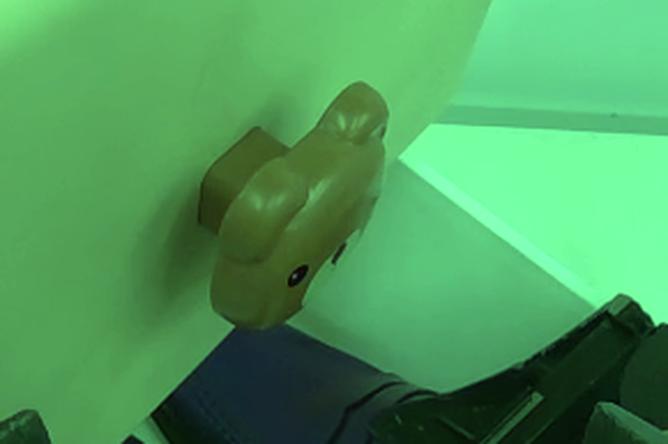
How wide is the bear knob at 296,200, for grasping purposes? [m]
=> 0.034 m.
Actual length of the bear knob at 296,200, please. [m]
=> 0.061 m.
